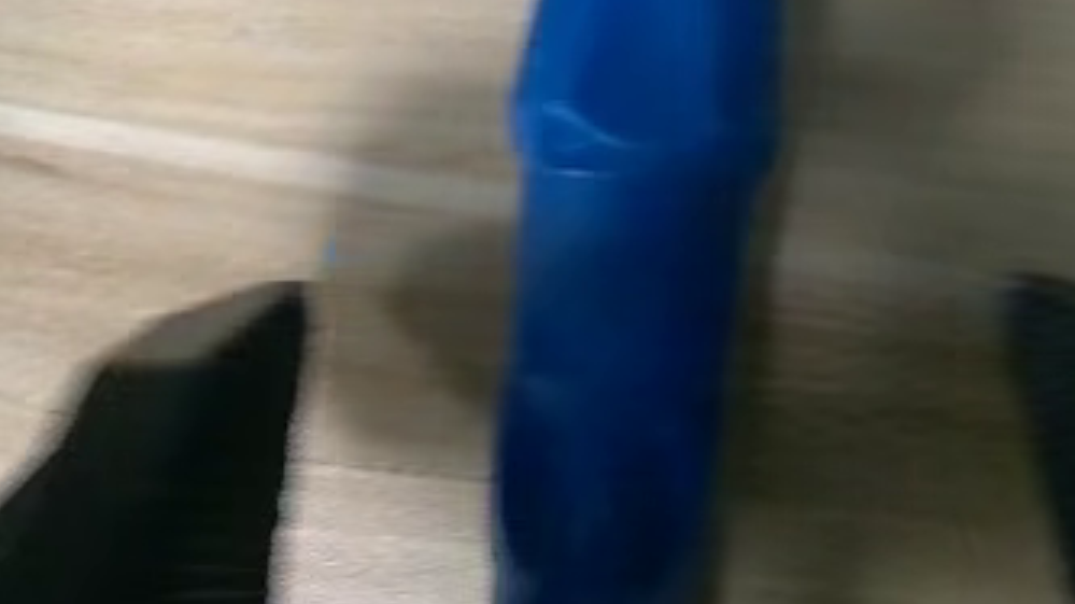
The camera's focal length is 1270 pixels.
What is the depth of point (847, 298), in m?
0.104
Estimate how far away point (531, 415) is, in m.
0.096
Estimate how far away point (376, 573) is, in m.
0.109
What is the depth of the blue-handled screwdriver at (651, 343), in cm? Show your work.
True span ≈ 1.7 cm
Opposite edges: (514, 328), (735, 353)
Apparent span = √((735 - 514)² + (353 - 328)²) = 222 px
Depth = focal length × true span / apparent span = 1270 × 1.7 / 222 = 9.7 cm
